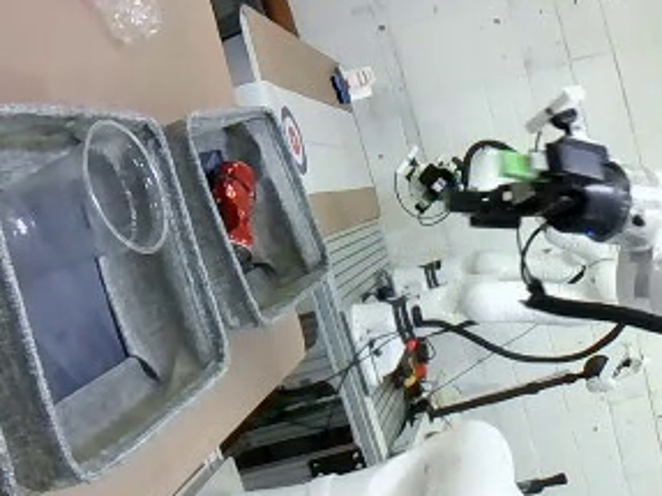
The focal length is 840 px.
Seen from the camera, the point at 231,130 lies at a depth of 102.2 centimeters.
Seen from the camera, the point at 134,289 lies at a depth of 69.9 centimeters.
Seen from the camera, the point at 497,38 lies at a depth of 345.0 centimeters.
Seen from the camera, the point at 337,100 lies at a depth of 283.0 centimeters.
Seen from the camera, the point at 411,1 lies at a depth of 350.3 centimeters.
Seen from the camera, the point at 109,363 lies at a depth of 65.2 centimeters.
